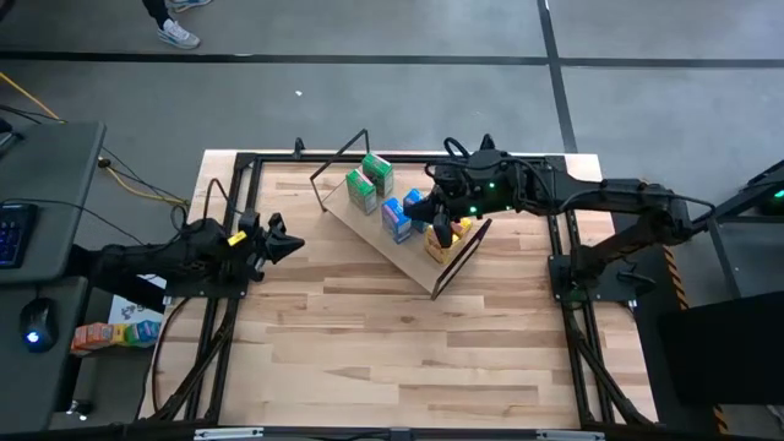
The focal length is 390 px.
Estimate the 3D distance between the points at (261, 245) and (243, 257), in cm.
6.0
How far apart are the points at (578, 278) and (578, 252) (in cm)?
6.3
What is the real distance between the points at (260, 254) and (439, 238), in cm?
40.2
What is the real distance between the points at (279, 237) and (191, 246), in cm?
19.7
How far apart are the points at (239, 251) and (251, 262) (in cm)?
8.9
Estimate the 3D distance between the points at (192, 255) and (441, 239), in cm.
55.5
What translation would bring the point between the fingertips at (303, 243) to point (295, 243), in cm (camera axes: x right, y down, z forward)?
-1.4, 0.0, -0.8
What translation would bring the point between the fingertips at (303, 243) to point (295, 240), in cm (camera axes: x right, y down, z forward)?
-1.6, -0.5, -0.2
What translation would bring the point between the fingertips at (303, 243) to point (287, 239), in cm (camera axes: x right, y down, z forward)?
-3.5, -0.8, 0.2
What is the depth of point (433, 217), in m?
0.653
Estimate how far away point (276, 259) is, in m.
0.849
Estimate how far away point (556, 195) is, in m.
0.633
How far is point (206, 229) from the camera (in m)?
0.780
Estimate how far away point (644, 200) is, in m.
0.632
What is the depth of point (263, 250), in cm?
82.1
